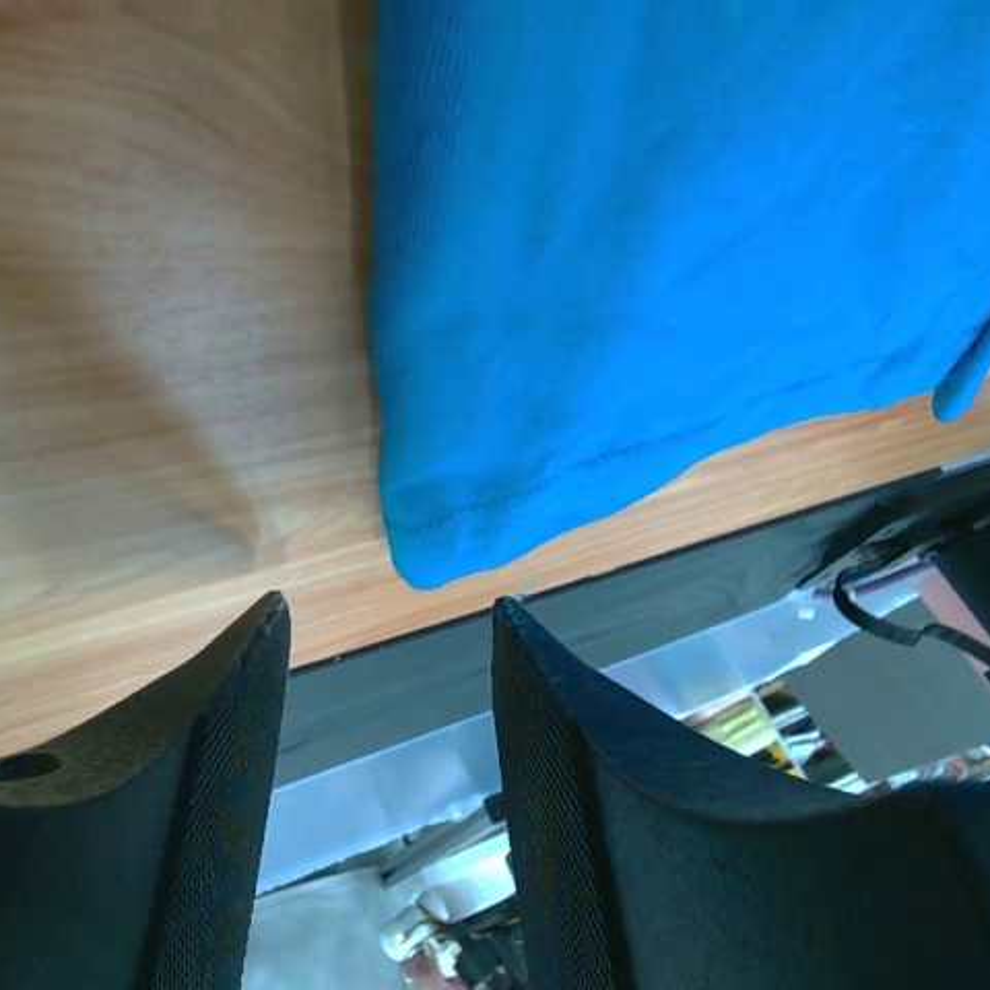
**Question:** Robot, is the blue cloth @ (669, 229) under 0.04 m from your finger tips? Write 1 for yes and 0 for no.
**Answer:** 0

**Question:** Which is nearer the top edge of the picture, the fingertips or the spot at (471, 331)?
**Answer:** the spot at (471, 331)

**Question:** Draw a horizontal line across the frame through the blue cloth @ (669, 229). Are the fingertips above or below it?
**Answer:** below

